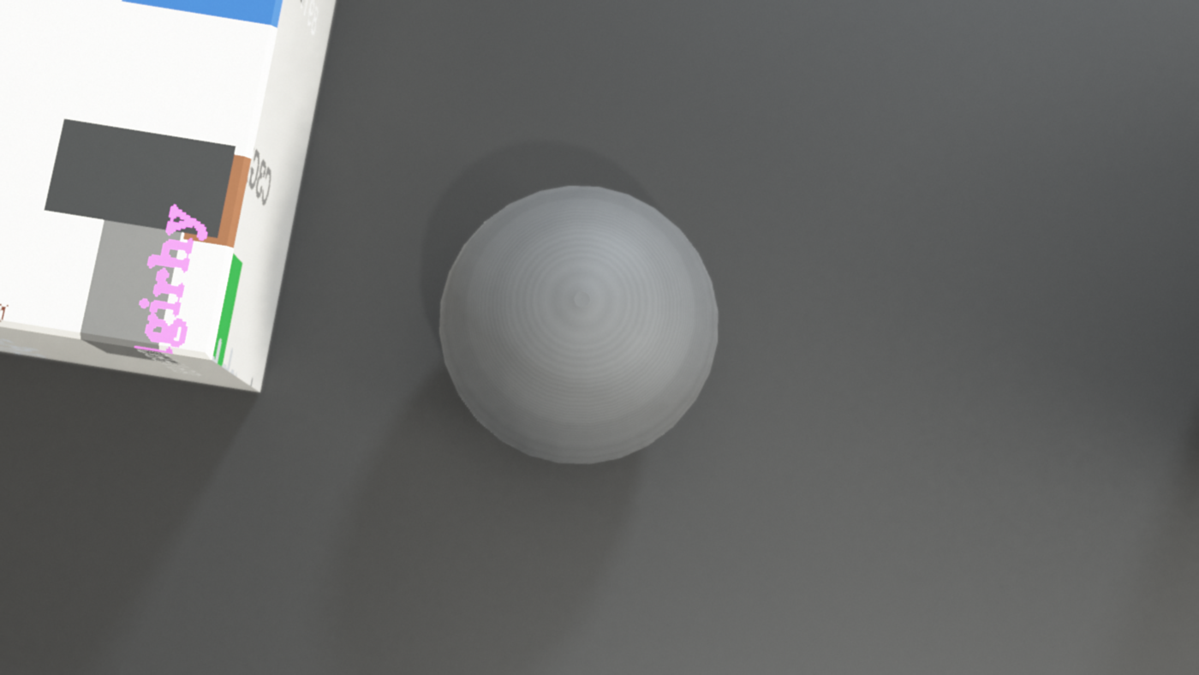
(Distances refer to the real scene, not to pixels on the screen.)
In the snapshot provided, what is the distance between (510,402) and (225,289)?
0.133 feet

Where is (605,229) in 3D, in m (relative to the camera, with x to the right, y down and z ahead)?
(0.001, -0.014, 0.206)

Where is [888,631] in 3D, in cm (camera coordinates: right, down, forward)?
(4.4, 4.5, 23.5)

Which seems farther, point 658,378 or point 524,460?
point 524,460

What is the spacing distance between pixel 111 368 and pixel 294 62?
0.056m

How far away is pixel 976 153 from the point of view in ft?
0.811

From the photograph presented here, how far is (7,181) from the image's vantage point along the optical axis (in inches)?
8.04

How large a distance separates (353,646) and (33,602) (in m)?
0.048

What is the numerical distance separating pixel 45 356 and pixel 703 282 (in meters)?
0.101

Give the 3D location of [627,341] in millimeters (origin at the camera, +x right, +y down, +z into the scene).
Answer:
(4, 1, 202)

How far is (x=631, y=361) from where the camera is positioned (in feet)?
0.664

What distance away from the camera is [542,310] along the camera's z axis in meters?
0.201

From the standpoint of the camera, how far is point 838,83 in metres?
0.248

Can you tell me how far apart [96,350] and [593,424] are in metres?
0.070

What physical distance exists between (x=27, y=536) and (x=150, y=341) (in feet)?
0.168

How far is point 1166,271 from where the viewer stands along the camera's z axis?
24.5 centimetres

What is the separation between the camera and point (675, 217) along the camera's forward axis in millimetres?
244

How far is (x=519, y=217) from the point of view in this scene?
210mm

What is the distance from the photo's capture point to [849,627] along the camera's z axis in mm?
235

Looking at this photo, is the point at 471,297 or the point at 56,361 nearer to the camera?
the point at 471,297
